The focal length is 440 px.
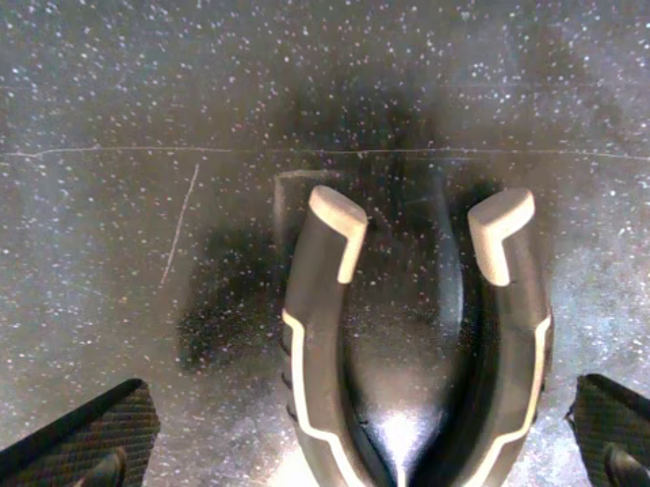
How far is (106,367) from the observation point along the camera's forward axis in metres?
0.111

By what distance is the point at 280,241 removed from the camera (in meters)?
0.101

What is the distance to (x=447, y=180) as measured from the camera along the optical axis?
9.7 cm

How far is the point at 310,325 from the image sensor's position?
90mm

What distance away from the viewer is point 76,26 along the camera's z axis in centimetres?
9.3

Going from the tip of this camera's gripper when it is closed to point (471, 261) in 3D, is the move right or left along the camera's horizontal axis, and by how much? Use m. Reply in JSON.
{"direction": "right", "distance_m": 0.028}

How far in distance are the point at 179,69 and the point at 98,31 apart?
0.058 ft

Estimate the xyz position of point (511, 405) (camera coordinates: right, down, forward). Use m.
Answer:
(0.041, 0.036, 0.094)

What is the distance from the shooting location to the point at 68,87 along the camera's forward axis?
0.314ft

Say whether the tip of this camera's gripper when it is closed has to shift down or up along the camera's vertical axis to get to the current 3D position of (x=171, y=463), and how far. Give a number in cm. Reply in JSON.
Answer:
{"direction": "down", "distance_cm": 2.2}

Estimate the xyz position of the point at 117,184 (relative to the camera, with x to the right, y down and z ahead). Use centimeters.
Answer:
(-4.6, -1.3, 10.0)

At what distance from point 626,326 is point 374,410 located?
67 millimetres

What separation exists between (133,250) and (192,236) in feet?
0.047

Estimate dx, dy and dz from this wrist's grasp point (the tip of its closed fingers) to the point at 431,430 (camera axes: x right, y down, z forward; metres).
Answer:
(0.021, 0.013, 0.016)

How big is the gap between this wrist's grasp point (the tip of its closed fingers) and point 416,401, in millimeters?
22

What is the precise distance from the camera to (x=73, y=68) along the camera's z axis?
0.095 m

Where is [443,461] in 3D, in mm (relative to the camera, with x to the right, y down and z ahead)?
(30, 54, 107)

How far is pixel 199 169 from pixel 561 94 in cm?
8.1

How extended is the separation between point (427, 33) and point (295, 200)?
1.78 inches

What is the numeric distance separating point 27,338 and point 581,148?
138 mm

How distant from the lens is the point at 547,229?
3.92 inches

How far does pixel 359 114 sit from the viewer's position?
0.094 m
